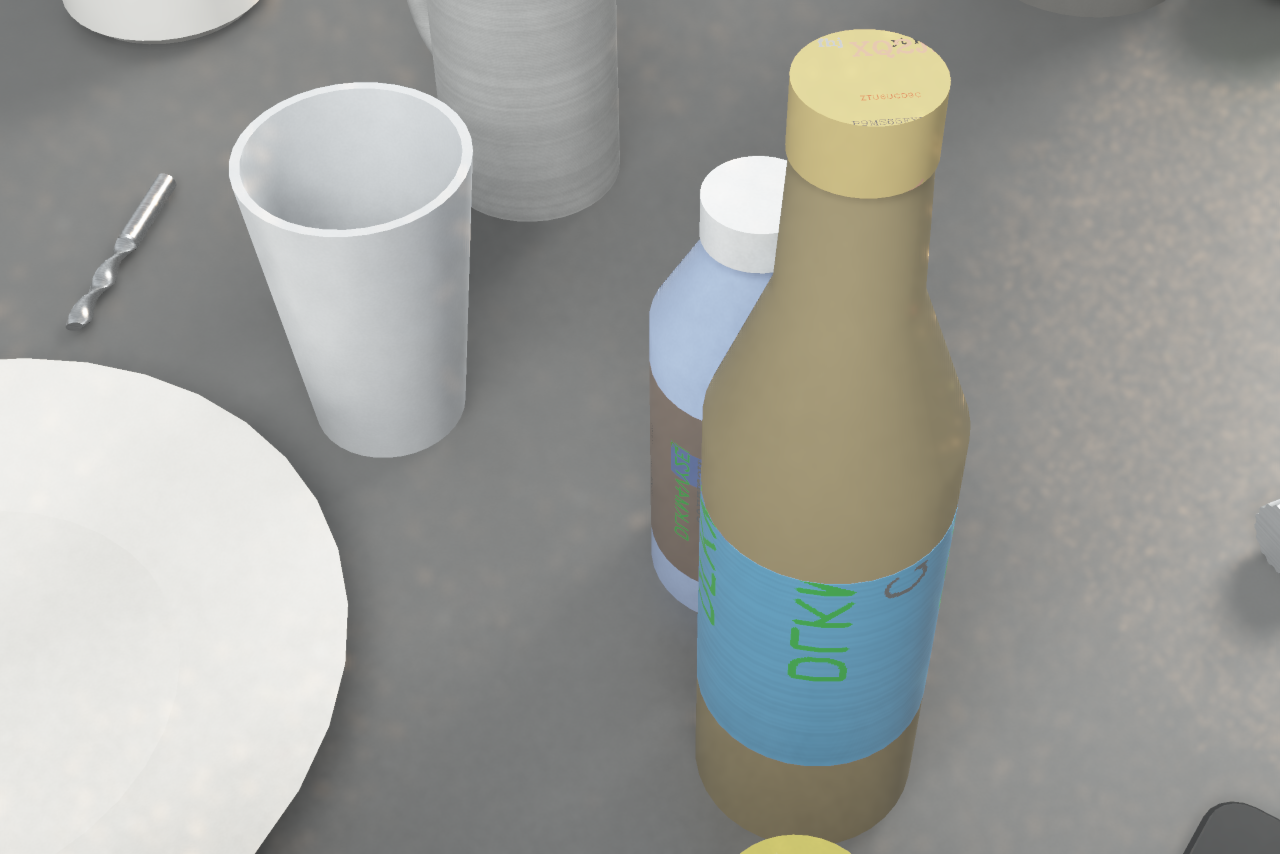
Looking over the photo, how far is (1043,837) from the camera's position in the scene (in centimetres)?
49.2

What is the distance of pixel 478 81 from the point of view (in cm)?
62.2

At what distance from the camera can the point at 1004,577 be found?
55.2cm

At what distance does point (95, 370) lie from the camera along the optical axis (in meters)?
0.59

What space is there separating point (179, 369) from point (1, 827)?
0.18 meters

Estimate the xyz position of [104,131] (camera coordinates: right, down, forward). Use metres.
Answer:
(-0.206, -0.114, 0.703)

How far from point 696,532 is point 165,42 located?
14.00 inches

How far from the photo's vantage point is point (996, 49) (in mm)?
732

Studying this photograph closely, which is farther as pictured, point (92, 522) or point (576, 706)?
point (92, 522)

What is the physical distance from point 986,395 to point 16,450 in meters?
0.31

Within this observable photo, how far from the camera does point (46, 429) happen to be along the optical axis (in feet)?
1.90

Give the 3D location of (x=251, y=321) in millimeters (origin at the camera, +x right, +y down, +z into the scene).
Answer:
(-134, -36, 631)

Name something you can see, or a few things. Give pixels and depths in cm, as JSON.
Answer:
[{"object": "bottle", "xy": [832, 462], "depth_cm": 38.3}]

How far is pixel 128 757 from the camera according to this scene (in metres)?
0.51

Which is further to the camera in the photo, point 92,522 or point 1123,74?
point 1123,74

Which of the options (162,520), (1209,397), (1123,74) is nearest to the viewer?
(162,520)

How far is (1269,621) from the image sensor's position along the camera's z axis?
0.54 m

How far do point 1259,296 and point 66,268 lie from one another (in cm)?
42.0
